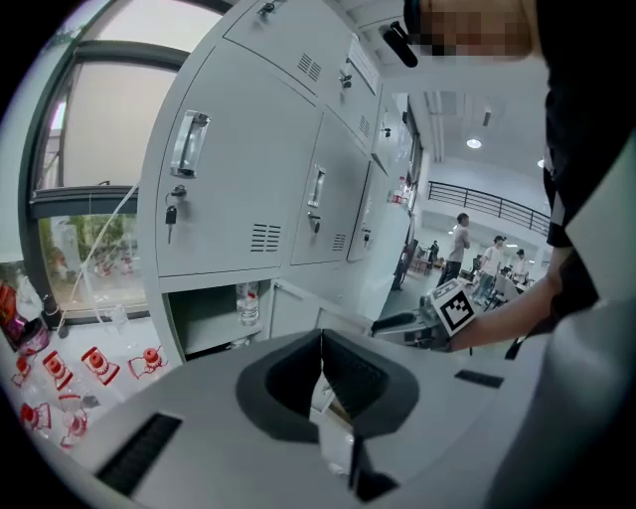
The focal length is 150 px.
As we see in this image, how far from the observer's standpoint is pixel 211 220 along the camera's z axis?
0.741 ft

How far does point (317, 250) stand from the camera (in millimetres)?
458

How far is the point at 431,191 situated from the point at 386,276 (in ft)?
17.929

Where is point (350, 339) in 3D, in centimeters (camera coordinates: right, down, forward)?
(2.1, 5.7, 9.1)

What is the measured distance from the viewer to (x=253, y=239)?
0.298 metres

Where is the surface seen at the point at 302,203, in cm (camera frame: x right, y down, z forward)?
(-4.0, -12.6, 36.2)

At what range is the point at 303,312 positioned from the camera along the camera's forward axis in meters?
0.343

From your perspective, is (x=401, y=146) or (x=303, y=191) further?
(x=401, y=146)

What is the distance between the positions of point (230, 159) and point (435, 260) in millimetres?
5224

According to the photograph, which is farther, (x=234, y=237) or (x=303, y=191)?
(x=303, y=191)

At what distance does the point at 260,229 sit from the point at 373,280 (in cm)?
79.3

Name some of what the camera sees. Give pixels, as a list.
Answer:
- window (84,250)

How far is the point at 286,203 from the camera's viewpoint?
32.9cm

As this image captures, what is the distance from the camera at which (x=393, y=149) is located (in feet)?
2.162

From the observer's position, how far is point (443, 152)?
3.753 meters

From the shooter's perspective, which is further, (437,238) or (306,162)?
(437,238)

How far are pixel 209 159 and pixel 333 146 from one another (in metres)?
0.321

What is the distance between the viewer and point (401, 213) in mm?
901
